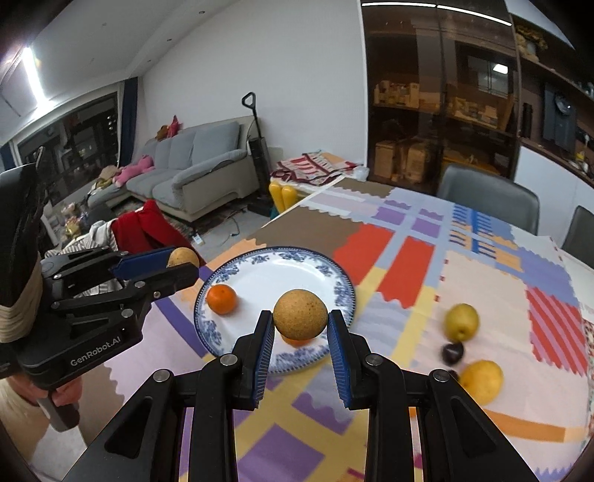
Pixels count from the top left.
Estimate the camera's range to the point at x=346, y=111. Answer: 136.3 cm.
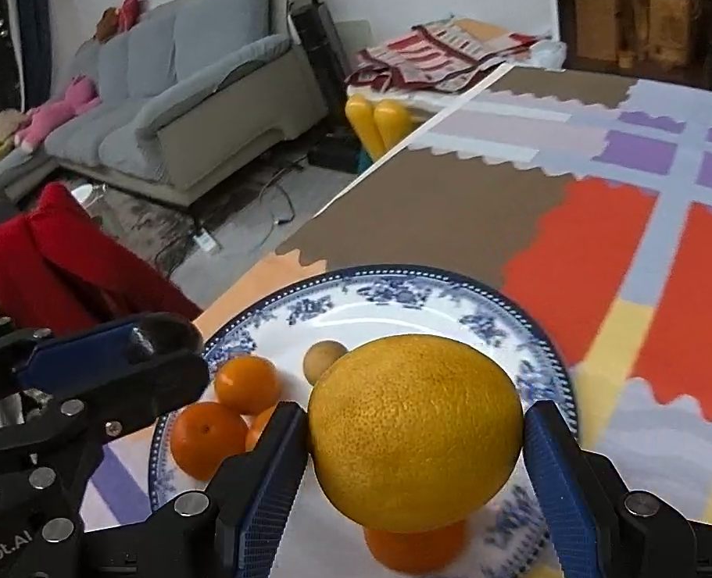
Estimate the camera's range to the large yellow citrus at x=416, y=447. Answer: 10.1 cm.
